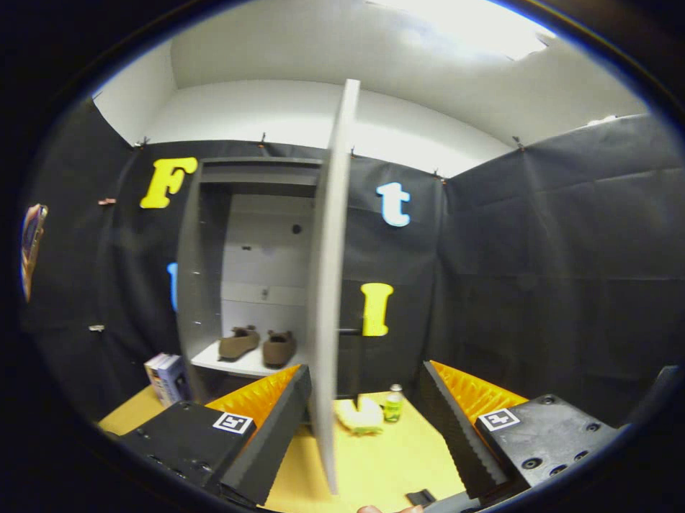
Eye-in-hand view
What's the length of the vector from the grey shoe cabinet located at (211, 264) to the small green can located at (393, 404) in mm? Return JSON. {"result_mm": 795}
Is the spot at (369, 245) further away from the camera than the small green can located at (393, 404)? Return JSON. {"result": true}
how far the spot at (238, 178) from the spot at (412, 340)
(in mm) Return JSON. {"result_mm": 1097}
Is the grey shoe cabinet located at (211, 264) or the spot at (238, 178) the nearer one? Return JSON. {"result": "spot at (238, 178)"}
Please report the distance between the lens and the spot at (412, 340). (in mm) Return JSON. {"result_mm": 1086}
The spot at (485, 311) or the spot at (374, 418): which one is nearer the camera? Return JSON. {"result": "spot at (374, 418)"}
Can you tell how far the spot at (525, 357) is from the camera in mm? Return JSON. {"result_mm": 566}
